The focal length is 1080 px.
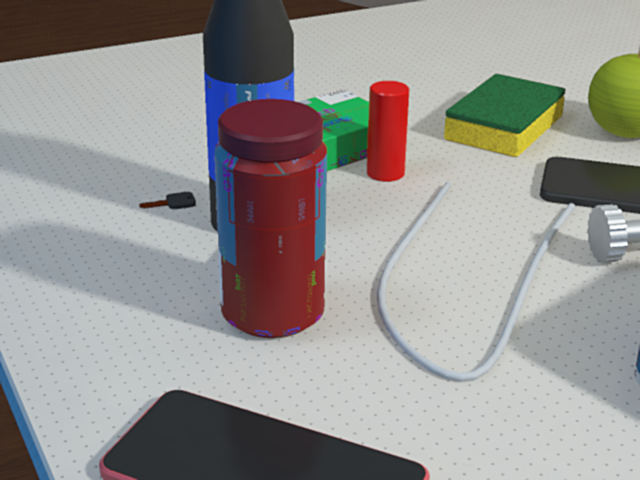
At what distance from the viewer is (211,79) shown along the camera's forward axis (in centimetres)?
70.6

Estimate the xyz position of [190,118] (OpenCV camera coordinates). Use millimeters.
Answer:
(-112, -105, 937)

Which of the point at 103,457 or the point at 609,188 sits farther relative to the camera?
the point at 609,188

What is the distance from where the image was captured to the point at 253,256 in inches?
24.25

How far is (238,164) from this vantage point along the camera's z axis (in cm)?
59.4

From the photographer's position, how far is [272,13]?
2.253ft

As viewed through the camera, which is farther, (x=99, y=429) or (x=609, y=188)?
(x=609, y=188)

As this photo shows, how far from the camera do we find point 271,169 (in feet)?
1.94

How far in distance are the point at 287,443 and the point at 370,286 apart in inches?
6.79

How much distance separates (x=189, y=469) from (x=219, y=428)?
0.111ft

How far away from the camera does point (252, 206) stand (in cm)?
60.0

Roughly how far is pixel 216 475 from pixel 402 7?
0.79 meters

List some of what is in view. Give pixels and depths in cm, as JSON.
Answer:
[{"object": "cylinder", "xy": [387, 130], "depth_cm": 81.1}]

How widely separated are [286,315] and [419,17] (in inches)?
24.93

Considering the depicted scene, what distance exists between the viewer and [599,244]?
0.73 metres

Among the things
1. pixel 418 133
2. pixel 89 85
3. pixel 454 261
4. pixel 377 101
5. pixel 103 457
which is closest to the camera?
pixel 103 457

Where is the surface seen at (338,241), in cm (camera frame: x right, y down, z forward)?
(1.3, 0.1, 75.3)

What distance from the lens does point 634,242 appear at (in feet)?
2.39
